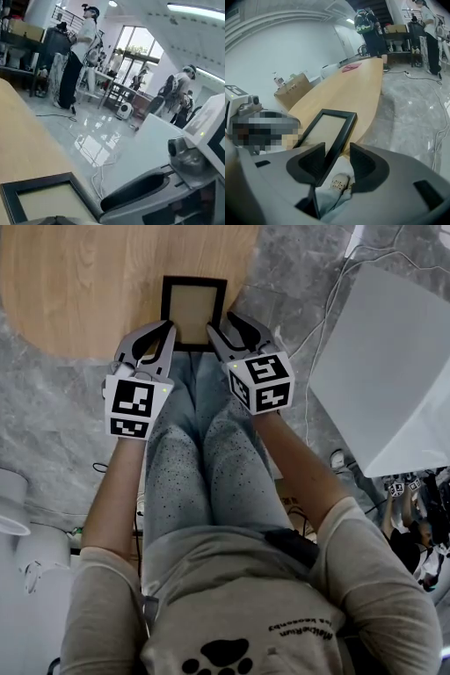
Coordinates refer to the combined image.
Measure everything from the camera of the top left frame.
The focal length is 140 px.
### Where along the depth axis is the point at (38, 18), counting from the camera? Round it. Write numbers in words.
Two hundred fifty-seven centimetres

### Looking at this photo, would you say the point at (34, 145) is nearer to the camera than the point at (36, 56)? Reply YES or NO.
YES

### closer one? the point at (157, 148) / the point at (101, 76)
The point at (157, 148)

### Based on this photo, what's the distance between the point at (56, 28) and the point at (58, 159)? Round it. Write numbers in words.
Three hundred sixteen centimetres

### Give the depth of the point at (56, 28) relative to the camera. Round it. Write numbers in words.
Two hundred sixty-six centimetres

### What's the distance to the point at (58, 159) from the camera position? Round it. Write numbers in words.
Twenty-three centimetres

